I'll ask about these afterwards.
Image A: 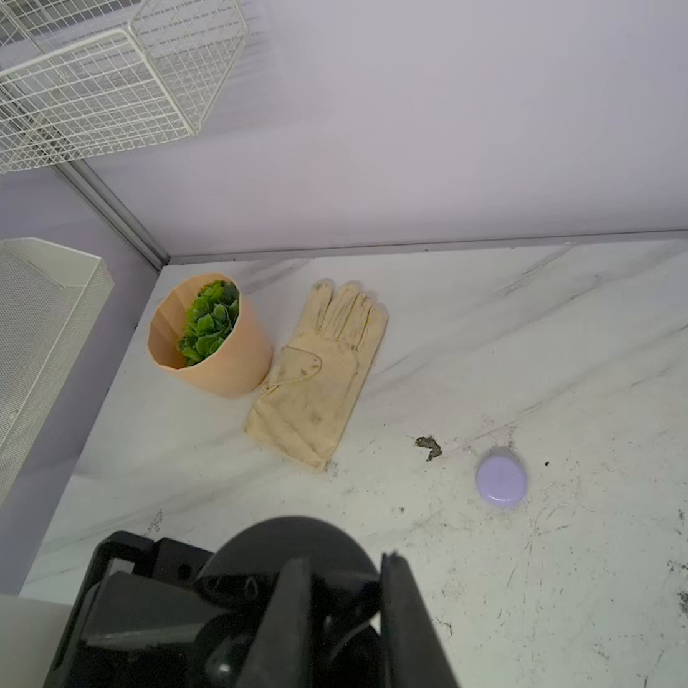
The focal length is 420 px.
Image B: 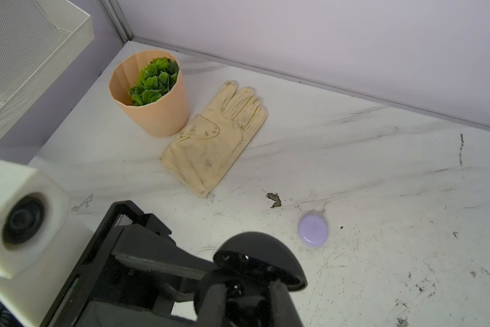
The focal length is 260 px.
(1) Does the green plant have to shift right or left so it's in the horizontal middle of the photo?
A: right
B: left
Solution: A
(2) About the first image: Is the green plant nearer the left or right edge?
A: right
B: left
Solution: B
